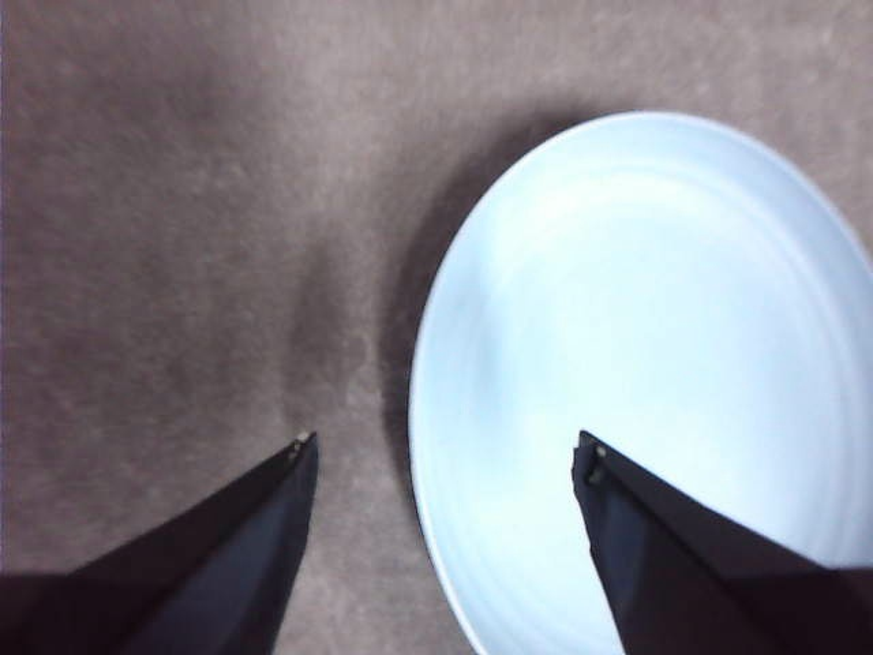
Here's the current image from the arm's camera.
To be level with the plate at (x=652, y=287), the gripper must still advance 4 inches.
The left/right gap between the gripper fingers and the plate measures 3 inches right.
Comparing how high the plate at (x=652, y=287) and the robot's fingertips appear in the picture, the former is higher.
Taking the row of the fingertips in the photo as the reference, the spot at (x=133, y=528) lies below it.
